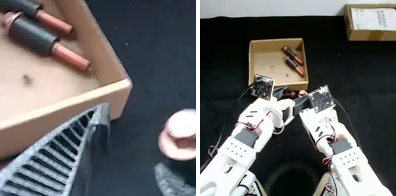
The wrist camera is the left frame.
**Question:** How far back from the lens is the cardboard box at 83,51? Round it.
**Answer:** roughly 28 centimeters

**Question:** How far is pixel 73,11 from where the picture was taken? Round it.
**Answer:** roughly 28 centimeters

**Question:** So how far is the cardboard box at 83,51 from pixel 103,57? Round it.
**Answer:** roughly 3 centimeters

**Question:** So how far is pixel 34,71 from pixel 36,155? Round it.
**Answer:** roughly 17 centimeters

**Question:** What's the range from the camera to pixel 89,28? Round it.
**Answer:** roughly 26 centimeters

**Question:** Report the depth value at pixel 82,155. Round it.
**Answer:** roughly 10 centimeters

